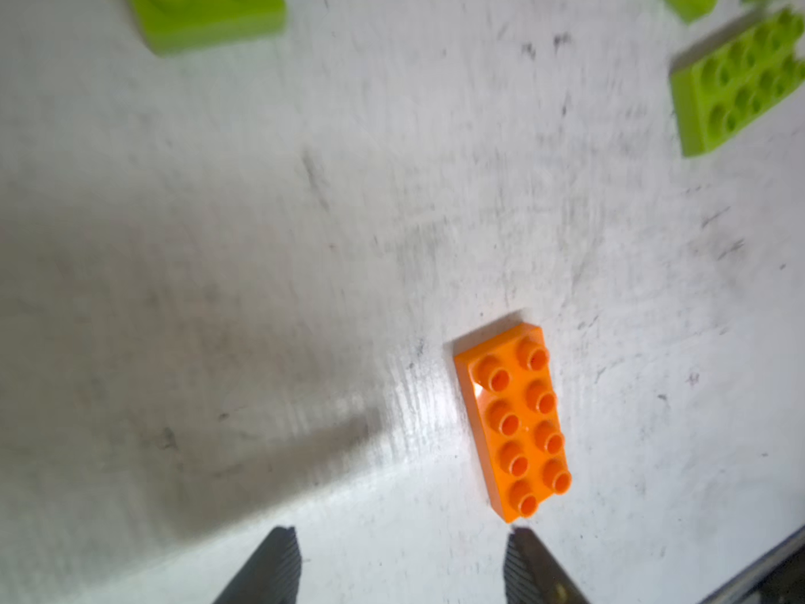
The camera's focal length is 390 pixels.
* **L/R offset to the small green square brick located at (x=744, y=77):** Right by 134 millimetres
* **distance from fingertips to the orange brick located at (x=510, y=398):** 60 millimetres
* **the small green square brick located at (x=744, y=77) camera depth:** 150 millimetres
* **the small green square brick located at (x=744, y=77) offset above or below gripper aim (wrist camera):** Up by 102 millimetres
